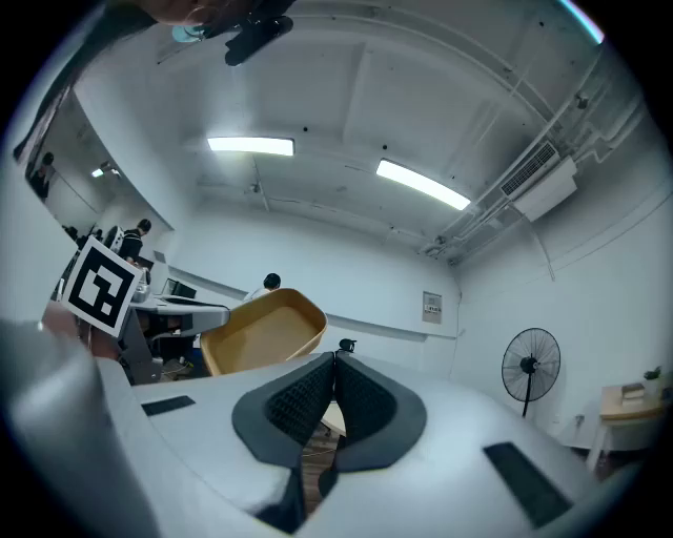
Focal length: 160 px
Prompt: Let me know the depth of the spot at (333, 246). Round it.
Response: around 2.8 metres

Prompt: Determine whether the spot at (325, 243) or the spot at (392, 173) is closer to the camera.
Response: the spot at (392, 173)

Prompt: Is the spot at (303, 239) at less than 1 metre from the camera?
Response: nope

